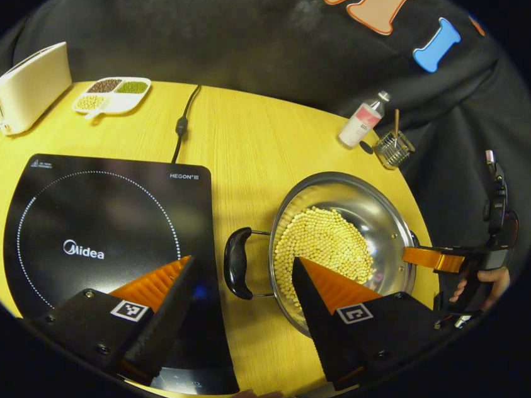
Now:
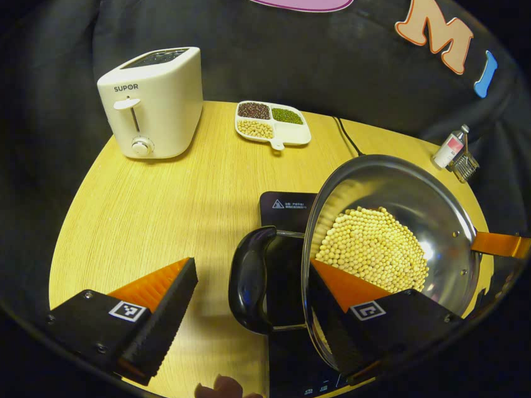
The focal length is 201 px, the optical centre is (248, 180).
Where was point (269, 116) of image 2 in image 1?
[113, 90]
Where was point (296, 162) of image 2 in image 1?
[106, 130]
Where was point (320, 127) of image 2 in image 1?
[167, 95]
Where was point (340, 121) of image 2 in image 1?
[200, 89]
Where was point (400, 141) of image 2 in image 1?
[292, 112]
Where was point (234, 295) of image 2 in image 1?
on the gripper
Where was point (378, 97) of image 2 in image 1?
[254, 60]
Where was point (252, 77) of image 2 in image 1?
[111, 55]
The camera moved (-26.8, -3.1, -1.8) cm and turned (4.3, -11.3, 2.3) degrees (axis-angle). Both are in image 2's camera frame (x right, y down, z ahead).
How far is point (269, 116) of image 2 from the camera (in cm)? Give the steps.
Match in image 1: (113, 90)
Lens distortion: too large to triangulate
Estimated depth ≈ 39.4 cm
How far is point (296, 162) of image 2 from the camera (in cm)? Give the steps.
Match in image 1: (106, 130)
Lens distortion: too large to triangulate
Estimated depth ≈ 33.3 cm
